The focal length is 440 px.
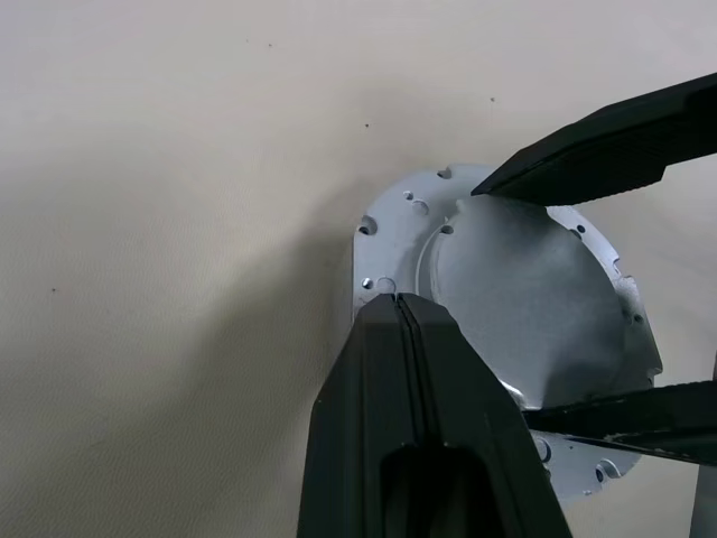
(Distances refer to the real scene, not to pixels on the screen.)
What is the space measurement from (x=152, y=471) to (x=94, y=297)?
4.5cm

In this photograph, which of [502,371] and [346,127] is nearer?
[502,371]

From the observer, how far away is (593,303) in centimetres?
12.1

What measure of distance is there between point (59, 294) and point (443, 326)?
0.310 ft

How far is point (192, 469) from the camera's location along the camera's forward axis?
10.1 centimetres

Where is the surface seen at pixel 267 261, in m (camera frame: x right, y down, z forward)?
(-0.026, -0.004, 0.128)

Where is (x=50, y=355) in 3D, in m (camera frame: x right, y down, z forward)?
(-0.072, 0.018, 0.102)

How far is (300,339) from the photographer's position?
12.2cm

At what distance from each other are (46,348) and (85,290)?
0.016m

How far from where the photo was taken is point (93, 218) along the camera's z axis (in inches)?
4.72

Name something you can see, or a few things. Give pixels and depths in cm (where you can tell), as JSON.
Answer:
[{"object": "table", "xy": [168, 168]}, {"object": "lid", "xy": [517, 303], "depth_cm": 11.4}]

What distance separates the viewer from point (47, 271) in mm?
111

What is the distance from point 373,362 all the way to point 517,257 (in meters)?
0.070

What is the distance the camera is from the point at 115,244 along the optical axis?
0.118 meters

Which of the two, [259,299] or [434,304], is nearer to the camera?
[434,304]

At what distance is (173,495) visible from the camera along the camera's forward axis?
0.098 metres

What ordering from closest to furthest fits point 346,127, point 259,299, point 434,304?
point 434,304, point 259,299, point 346,127

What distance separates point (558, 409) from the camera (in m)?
0.102
